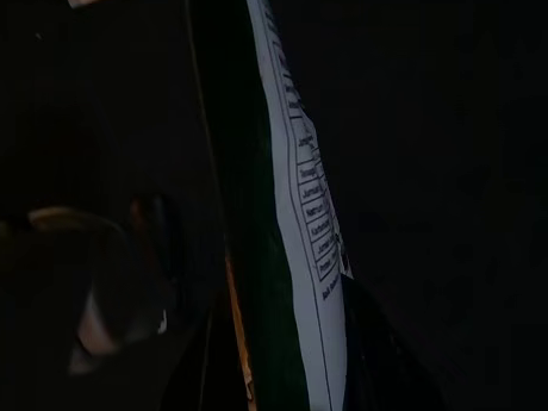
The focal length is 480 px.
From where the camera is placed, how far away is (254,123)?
71mm

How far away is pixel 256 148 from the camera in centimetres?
7.0

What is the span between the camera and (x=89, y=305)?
0.247 metres

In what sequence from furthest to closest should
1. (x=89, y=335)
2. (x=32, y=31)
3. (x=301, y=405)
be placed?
(x=32, y=31) > (x=89, y=335) > (x=301, y=405)

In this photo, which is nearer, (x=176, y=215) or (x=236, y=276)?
(x=236, y=276)

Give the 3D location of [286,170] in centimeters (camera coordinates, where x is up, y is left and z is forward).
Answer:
(0.5, -0.2, 7.1)

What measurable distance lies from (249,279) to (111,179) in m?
0.564

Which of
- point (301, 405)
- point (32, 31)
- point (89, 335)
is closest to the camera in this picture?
point (301, 405)

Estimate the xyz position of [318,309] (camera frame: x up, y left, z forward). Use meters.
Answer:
(-0.015, -0.006, 0.070)

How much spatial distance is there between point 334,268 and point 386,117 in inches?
21.57

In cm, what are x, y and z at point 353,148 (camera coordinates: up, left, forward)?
(7.0, -9.6, 59.3)

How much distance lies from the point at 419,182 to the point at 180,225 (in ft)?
0.987

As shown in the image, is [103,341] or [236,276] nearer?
[236,276]

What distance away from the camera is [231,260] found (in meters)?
0.068

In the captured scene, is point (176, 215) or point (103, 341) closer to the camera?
point (103, 341)

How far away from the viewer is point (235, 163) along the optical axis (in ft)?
0.229

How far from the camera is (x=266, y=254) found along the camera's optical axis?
67 millimetres

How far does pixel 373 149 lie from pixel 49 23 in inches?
16.92

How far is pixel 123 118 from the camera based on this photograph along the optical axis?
586 millimetres

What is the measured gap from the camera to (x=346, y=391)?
0.071m

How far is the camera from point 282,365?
0.215 ft

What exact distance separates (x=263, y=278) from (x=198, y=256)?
1.778 feet
